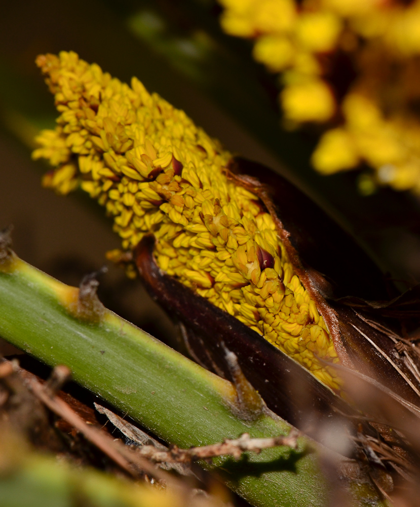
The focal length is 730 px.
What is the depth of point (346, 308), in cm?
17.9
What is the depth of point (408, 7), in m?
0.224
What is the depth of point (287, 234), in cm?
18.3
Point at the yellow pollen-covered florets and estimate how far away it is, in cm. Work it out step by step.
Position in the image: (178, 204)
Edge pixels: (38, 57), (337, 387)
Size in the image = √((337 - 38)² + (387 - 57)²) = 445 px
Actual size ≈ 10.9 cm
Depth = focal length · actual size / size in the image = 730 · 10.9 / 445 = 17.9 cm
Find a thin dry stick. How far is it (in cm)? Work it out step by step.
Position in the image: (218, 448)
Edge pixels: (138, 453), (297, 437)
Size in the image = √((297 - 138)² + (453 - 437)²) = 160 px
Actual size ≈ 3.3 cm
Depth = focal length · actual size / size in the image = 730 · 3.3 / 160 = 15.1 cm
